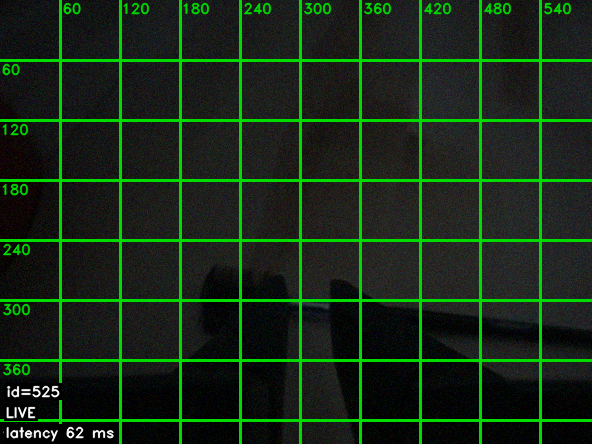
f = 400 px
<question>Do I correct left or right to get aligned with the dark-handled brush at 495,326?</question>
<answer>right</answer>
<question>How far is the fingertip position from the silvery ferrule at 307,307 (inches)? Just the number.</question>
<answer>1.0</answer>
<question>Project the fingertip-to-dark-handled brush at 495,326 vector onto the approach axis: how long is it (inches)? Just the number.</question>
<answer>0.6</answer>
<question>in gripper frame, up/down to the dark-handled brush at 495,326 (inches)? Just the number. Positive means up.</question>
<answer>-0.8</answer>
